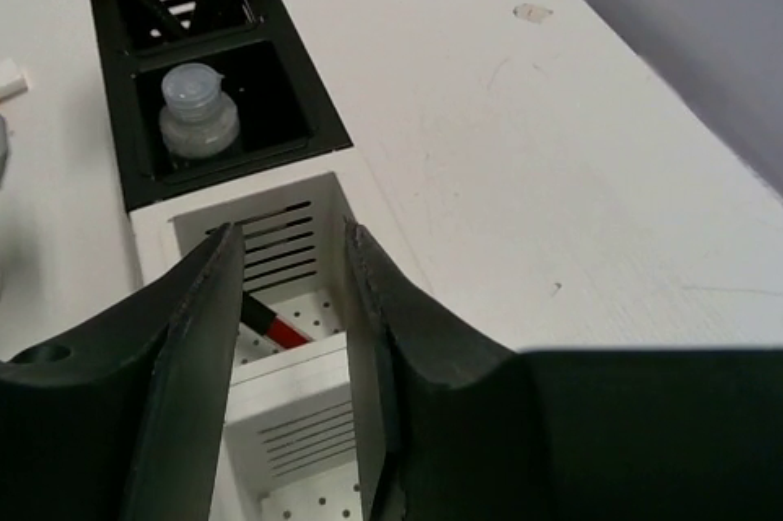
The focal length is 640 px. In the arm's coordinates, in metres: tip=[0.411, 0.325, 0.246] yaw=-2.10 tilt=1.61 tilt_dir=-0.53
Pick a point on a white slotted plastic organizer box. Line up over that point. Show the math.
White slotted plastic organizer box: pixel (284, 485)
Going straight down, the gripper lands at: (311, 408)
Offset right in the picture ≈ -0.017 m
Offset up in the picture ≈ 0.000 m
Picture right, in the arm's axes = (cos(yaw), sin(yaw)) = (cos(-2.10), sin(-2.10)) = (-0.505, -0.863)
Picture up, in the arm's axes = (-sin(yaw), cos(yaw)) = (0.863, -0.505)
Move = offset right · picture right + offset up · picture up = -0.017 · (-0.505, -0.863) + 0.000 · (0.863, -0.505) = (0.009, 0.015) m
Target = tip + move = (0.411, 0.325) + (0.009, 0.015) = (0.420, 0.340) m
Distance to move = √(0.009² + 0.015²) = 0.017 m
Lined up before the move (within 0.02 m)? 0.017 < 0.02, so yes
